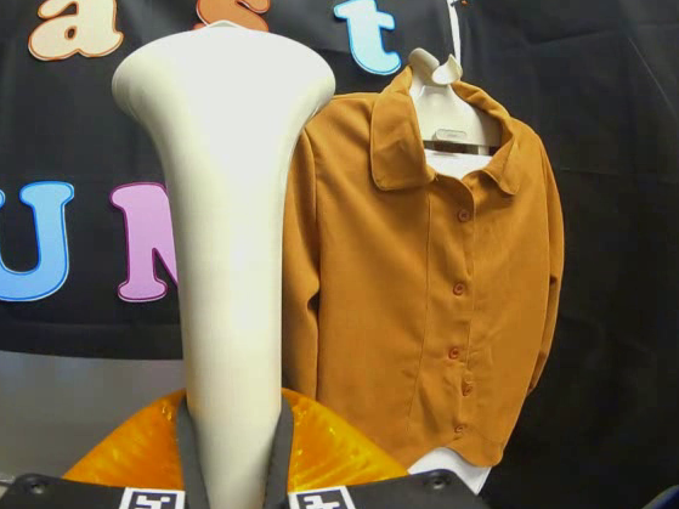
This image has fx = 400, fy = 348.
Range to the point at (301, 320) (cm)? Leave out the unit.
43.4
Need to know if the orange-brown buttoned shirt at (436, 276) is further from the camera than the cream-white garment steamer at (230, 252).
yes
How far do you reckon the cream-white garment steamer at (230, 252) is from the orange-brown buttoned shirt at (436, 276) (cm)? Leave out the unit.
40.3
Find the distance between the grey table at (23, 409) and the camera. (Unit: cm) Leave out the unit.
34.0
